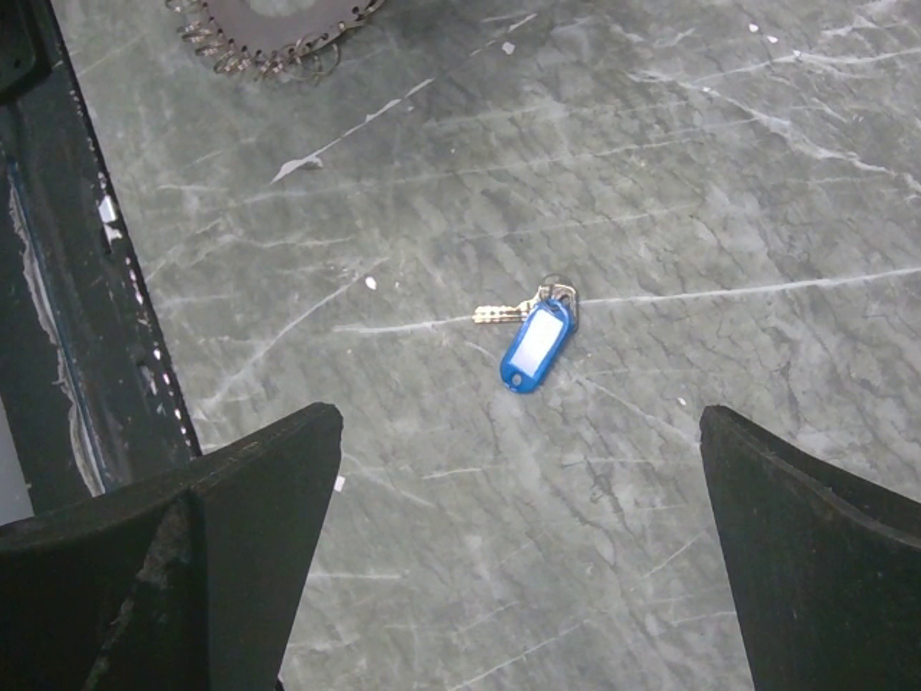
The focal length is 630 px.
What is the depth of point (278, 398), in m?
0.341
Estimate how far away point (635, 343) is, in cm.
29.5
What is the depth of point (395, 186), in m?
0.335
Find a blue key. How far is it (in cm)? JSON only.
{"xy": [547, 327], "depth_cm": 30.0}
